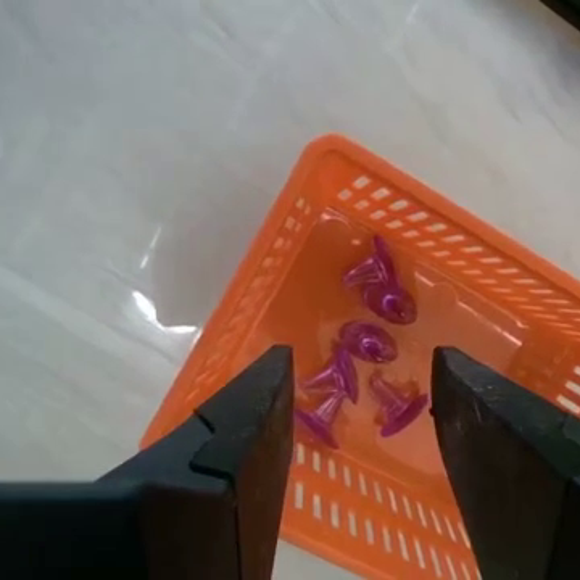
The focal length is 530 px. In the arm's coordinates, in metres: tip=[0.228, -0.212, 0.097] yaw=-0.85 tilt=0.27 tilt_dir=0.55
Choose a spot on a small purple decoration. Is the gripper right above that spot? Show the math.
Small purple decoration: at (369, 276)
Where the gripper would land: (341, 309)
Error right in the image ≈ 0.011 m
Error up in the image ≈ 0.013 m
Image right, in the arm's axes = (cos(yaw), sin(yaw)) = (cos(-0.85), sin(-0.85)) = (0.660, -0.751)
Image up, in the arm's axes = (-sin(yaw), cos(yaw)) = (0.751, 0.660)
Move = error right · image right + error up · image up = 0.011 · (0.660, -0.751) + 0.013 · (0.751, 0.660) = (0.017, 0.000) m
Target = tip + move = (0.228, -0.212) + (0.017, 0.000) = (0.245, -0.212) m
Length of the move = √(0.017² + 0.000²) = 0.017 m
Lined up (within 0.02 m)? 0.017 < 0.02, so yes
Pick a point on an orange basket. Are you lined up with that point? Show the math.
Orange basket: at (369, 514)
Where the gripper would land: (341, 309)
Error right in the image ≈ 0.010 m
Error up in the image ≈ -0.072 m
Image right, in the arm's axes = (cos(yaw), sin(yaw)) = (cos(-0.85), sin(-0.85)) = (0.660, -0.751)
Image up, in the arm's axes = (-sin(yaw), cos(yaw)) = (0.751, 0.660)
Move = error right · image right + error up · image up = 0.010 · (0.660, -0.751) + (-0.072) · (0.751, 0.660) = (-0.047, -0.055) m
Target = tip + move = (0.228, -0.212) + (-0.047, -0.055) = (0.181, -0.267) m
Length of the move = √((-0.047)² + (-0.055)²) = 0.072 m
Lined up (within 0.02 m)? 0.072 ≥ 0.02, so no
